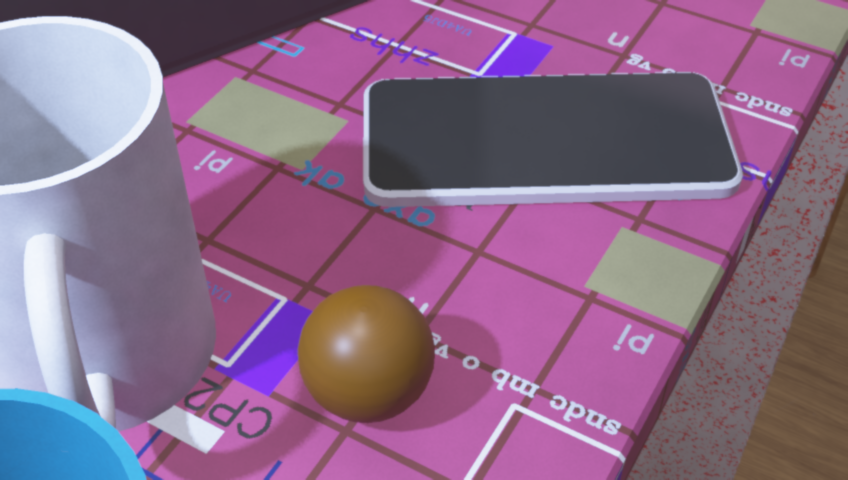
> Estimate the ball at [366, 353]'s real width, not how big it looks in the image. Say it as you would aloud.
four centimetres
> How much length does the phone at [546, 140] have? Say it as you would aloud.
fourteen centimetres
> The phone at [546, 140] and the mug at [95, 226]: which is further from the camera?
the phone
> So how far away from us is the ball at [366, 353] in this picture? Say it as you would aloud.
thirty-three centimetres
